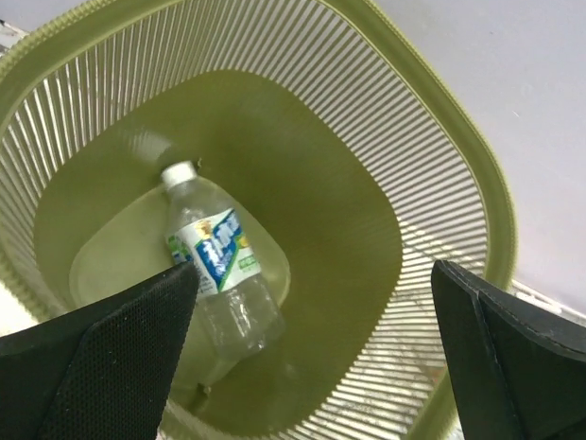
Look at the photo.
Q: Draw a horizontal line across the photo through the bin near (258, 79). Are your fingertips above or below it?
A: In the photo, the fingertips are below the bin near (258, 79).
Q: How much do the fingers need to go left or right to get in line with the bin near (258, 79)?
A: From here, 4.7 cm to the left.
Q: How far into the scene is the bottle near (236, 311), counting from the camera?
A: Looks like 41.4 cm.
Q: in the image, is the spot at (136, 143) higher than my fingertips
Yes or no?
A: Yes.
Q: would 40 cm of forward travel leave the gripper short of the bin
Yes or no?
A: No
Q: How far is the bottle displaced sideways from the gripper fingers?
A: It's 9.0 cm to the left.
